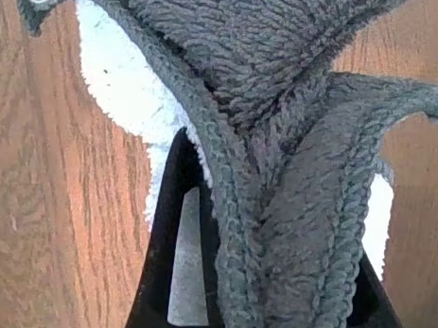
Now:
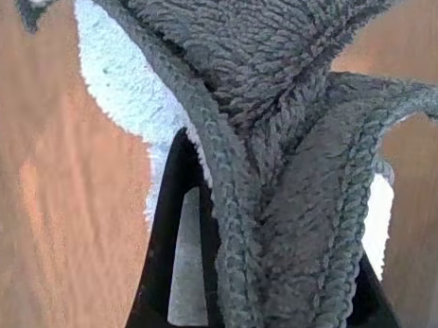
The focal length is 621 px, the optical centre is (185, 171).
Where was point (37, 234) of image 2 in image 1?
[77, 221]
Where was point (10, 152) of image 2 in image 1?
[57, 132]
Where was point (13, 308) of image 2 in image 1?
[47, 299]
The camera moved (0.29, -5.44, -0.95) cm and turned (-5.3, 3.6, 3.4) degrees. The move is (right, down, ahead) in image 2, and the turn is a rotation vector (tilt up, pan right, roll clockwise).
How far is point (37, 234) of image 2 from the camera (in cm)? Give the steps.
Match in image 1: (77, 221)
Lens distortion: small
With the camera's turn undone = (77, 221) rotated by (5.3, -3.6, -3.4) degrees = (38, 171)
Disparity in y = 171 − 234 = -63 px
Pixels from centre = 171 − 171 = 0 px
Depth = (focal length × move down − pixels from centre × move ahead) ÷ disparity = (621 × (-5.44) − 0 × (-0.95)) ÷ (-63) = (-3378.24 − 0) ÷ (-63) = -3378.24 ÷ (-63) = 53.6 cm
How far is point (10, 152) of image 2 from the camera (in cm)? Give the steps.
Match in image 1: (57, 132)
Lens distortion: small
With the camera's turn undone = (57, 132) rotated by (5.3, -3.6, -3.4) degrees = (10, 82)
Disparity in y = 82 − 152 = -70 px
Pixels from centre = 82 − 171 = -89 px
Depth = (focal length × move down − pixels from centre × move ahead) ÷ disparity = (621 × (-5.44) − (-89) × (-0.95)) ÷ (-70) = (-3378.24 − 84.55) ÷ (-70) = -3462.79 ÷ (-70) = 49.5 cm
